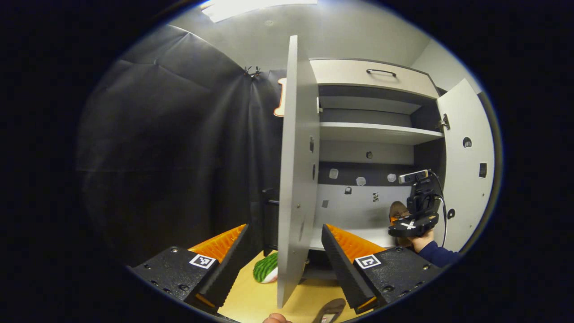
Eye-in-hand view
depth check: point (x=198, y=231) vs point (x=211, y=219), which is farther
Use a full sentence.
Out of point (x=198, y=231) and point (x=211, y=219), the one further from the camera is point (x=211, y=219).
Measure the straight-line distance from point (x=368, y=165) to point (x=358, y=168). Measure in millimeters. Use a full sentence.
The distance of point (x=368, y=165) from point (x=358, y=168) is about 52 mm.
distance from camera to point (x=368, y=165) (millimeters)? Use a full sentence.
The photo places point (x=368, y=165) at a depth of 571 mm.
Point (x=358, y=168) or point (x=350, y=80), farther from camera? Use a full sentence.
When point (x=358, y=168) and point (x=350, y=80) are compared by camera distance, the farther is point (x=358, y=168).
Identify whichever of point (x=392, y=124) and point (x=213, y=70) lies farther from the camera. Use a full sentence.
Seen from the camera, of point (x=392, y=124) and point (x=213, y=70) the further one is point (x=213, y=70).
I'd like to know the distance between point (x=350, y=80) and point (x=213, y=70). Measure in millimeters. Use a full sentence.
Between point (x=350, y=80) and point (x=213, y=70), the distance is 782 mm.
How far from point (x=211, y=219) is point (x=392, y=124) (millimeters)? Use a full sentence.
Between point (x=392, y=124) and point (x=211, y=219), the distance is 1091 mm.
